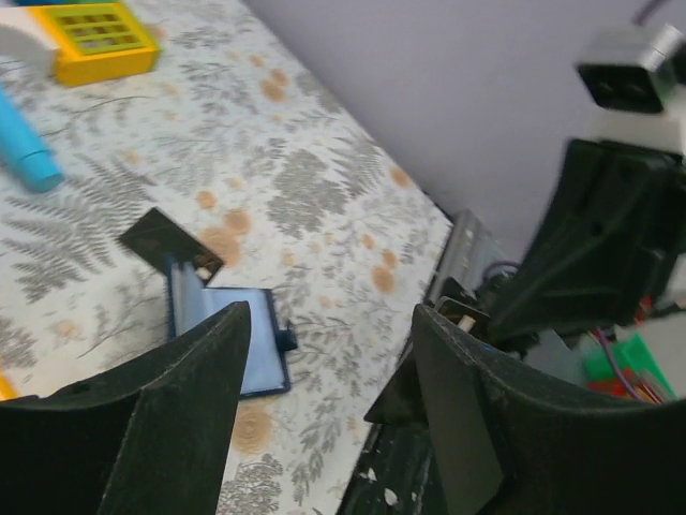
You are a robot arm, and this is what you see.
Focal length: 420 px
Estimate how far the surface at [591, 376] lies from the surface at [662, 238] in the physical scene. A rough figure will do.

Roughly 65 cm.

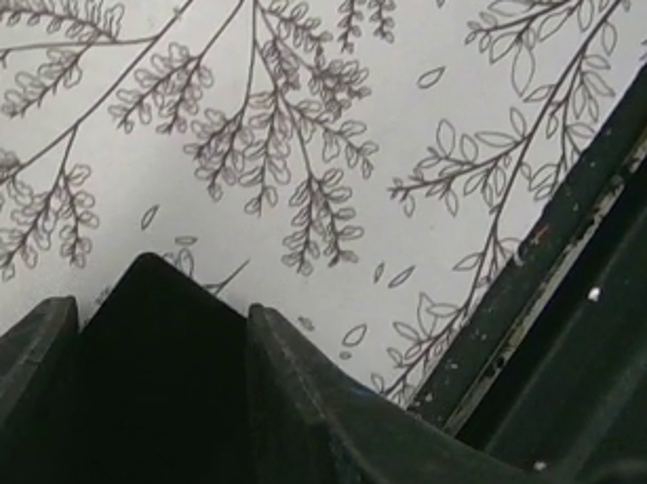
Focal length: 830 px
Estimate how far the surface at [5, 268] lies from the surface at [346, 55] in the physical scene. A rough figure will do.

Roughly 7 cm.

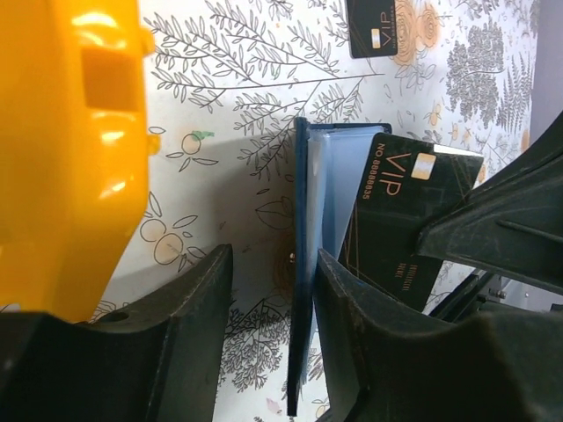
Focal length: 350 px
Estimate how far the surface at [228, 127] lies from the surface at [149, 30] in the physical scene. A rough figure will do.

Roughly 5 cm.

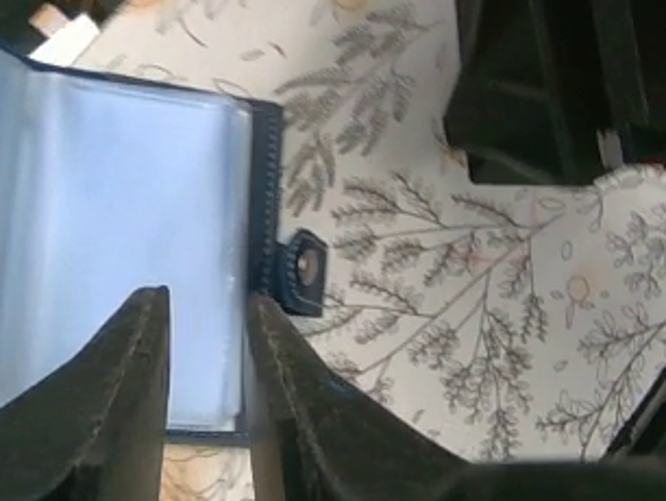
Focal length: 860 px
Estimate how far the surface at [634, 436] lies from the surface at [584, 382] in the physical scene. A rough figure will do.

Roughly 3 cm.

